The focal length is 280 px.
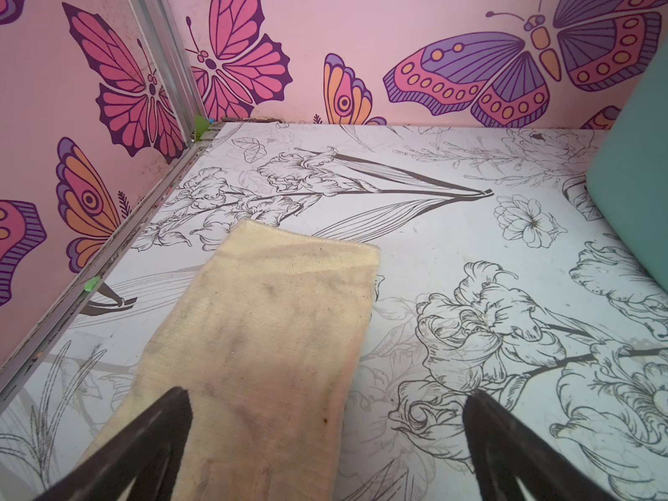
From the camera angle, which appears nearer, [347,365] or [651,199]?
[347,365]

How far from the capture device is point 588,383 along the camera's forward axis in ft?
0.560

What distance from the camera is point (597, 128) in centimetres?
38.7

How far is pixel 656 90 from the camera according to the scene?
0.670 ft

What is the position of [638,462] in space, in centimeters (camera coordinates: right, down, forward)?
(15.4, 10.0, 14.7)

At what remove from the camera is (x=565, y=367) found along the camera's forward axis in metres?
0.177

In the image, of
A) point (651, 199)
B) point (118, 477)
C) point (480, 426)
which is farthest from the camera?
point (651, 199)

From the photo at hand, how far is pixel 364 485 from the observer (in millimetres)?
144

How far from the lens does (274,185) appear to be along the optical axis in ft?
1.004

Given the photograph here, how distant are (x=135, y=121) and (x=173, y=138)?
0.208ft

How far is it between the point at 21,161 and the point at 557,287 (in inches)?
17.56

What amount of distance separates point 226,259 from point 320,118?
291 millimetres

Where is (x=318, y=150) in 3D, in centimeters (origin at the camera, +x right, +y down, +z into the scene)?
(-2.0, -11.8, 35.0)

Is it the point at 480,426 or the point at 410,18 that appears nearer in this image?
the point at 480,426

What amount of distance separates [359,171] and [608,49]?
1.051ft

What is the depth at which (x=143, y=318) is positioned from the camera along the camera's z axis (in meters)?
0.207

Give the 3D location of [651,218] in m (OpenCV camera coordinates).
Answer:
(0.230, -0.022, 0.208)

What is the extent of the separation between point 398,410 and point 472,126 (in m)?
0.388

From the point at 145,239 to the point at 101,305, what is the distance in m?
0.067

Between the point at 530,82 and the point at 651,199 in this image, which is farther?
the point at 530,82

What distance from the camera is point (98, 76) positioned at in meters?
0.295

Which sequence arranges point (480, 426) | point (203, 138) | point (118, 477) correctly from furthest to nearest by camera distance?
point (203, 138) → point (480, 426) → point (118, 477)

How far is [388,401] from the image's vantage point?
167mm
